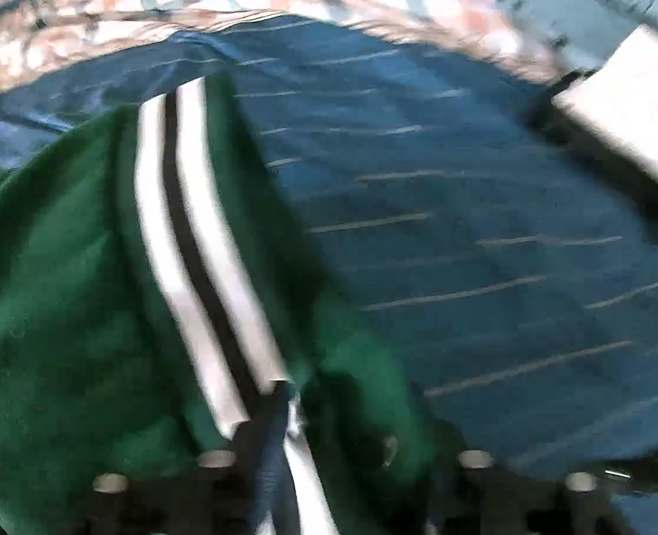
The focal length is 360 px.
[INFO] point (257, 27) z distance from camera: 40cm.
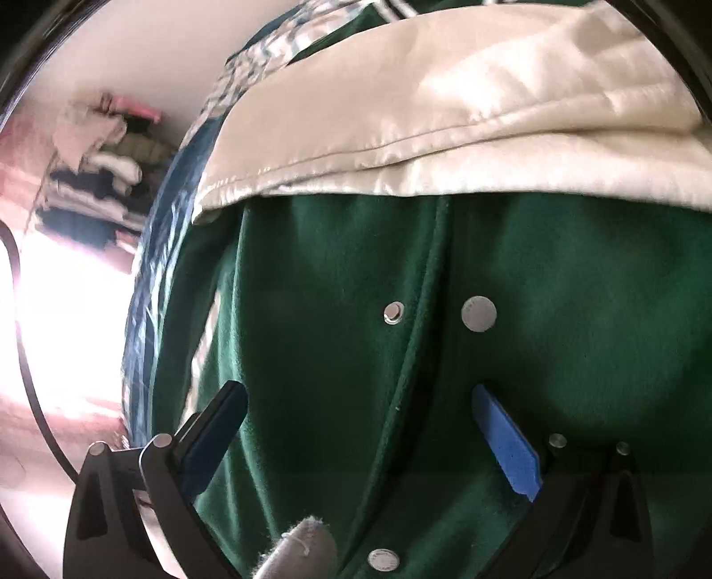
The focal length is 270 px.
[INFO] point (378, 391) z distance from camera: 11cm.
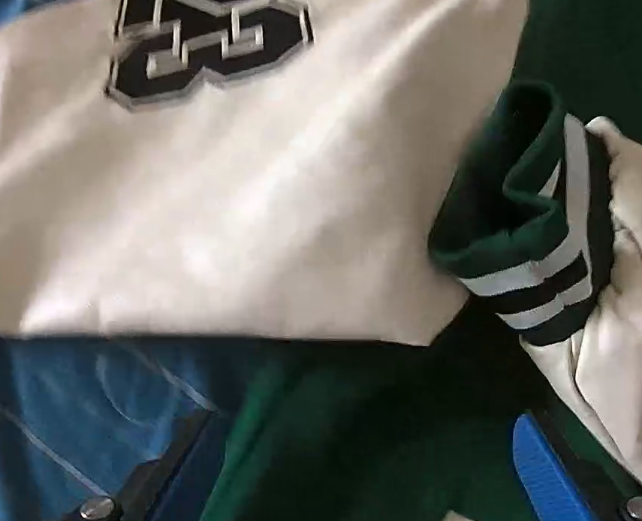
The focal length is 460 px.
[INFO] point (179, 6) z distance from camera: 17cm.
